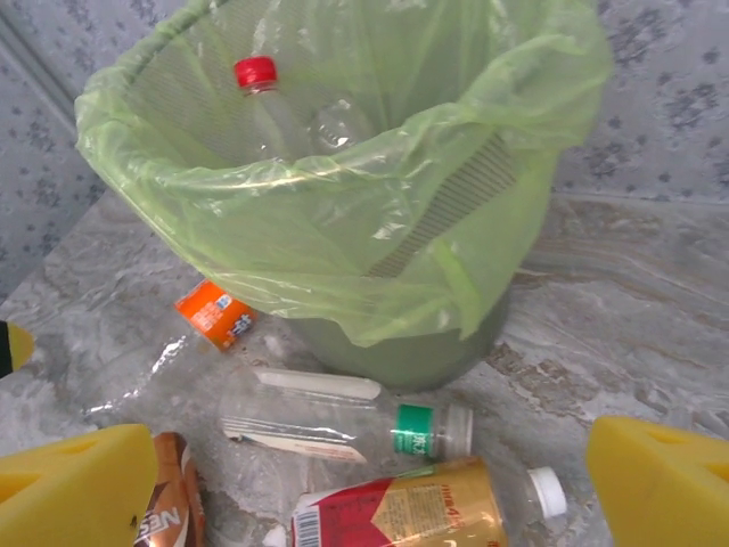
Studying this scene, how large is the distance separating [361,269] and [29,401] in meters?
0.502

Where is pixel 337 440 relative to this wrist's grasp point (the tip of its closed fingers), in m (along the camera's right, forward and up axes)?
(-0.022, 0.242, -0.090)

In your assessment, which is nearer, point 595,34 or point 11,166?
point 595,34

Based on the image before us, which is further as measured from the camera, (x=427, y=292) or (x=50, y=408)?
(x=50, y=408)

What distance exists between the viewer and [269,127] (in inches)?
14.14

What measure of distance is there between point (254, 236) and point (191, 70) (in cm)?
19.1

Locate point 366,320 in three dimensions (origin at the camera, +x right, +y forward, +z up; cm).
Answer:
(0.0, 21.7, -2.3)

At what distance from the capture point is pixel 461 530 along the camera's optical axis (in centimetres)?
27.5

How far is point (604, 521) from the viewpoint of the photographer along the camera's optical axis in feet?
1.021

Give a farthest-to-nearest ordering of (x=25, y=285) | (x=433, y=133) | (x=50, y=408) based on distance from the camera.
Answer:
(x=25, y=285) → (x=50, y=408) → (x=433, y=133)

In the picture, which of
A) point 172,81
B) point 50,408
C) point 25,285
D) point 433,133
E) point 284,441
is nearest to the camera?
point 433,133

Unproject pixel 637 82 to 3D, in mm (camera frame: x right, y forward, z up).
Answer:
(245, 397, 173)

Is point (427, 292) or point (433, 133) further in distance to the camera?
point (427, 292)

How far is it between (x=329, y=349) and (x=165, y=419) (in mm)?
213

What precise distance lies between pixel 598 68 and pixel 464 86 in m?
0.155

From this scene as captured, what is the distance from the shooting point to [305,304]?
0.714 ft

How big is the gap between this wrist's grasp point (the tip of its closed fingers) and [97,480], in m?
0.051

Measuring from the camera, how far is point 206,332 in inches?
16.87

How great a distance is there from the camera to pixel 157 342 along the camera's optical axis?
503 millimetres

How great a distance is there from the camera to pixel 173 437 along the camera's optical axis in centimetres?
37.5

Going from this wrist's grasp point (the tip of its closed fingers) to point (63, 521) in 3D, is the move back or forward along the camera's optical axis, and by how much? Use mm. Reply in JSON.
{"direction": "back", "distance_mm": 24}

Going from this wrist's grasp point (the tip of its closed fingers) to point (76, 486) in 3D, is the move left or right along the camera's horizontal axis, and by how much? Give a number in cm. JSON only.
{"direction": "left", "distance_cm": 4.8}

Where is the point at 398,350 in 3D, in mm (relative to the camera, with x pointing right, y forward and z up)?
(23, 327, -56)

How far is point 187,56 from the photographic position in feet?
1.021

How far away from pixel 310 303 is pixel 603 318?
306 mm

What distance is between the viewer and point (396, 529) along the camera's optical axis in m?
0.281

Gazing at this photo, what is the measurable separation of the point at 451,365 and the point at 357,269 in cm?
20.1
